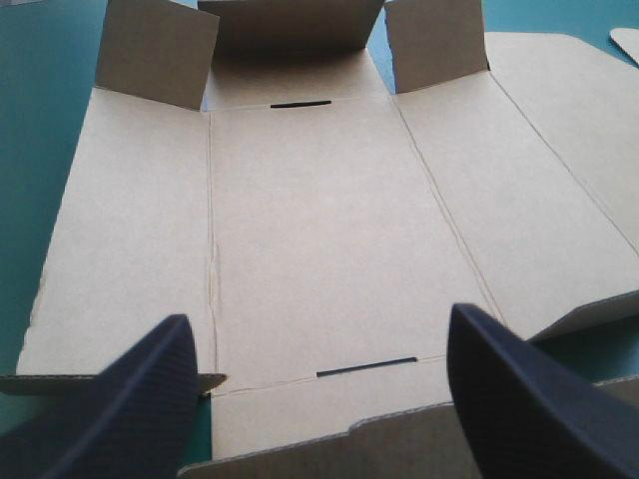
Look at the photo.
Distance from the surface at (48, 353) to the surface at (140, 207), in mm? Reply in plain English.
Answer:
As the crow flies, the surface at (140, 207) to the surface at (48, 353) is 135 mm.
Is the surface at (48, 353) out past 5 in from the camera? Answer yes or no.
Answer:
yes
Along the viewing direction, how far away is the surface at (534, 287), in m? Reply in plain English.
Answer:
The range from the camera to the surface at (534, 287) is 0.329 m.
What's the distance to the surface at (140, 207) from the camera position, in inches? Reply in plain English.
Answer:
The camera is separated from the surface at (140, 207) by 14.7 in.
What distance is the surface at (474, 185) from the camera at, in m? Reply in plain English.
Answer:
The z-distance from the camera to the surface at (474, 185) is 0.401 m.
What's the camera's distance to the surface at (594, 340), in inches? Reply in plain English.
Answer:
The camera sees the surface at (594, 340) at a depth of 11.9 in.
